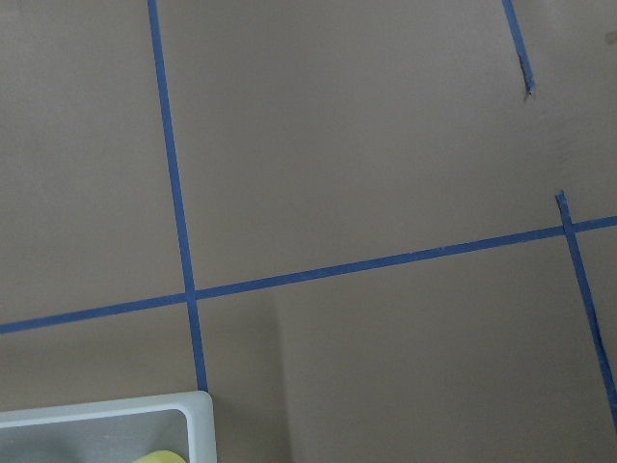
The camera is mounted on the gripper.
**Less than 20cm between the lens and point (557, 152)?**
No.

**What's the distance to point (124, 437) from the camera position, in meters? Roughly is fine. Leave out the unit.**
0.45

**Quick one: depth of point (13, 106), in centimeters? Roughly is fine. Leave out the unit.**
51

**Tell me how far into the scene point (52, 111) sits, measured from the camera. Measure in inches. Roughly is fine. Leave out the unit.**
20

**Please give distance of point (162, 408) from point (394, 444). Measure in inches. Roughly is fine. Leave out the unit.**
9

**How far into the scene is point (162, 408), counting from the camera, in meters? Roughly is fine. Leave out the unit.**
0.35

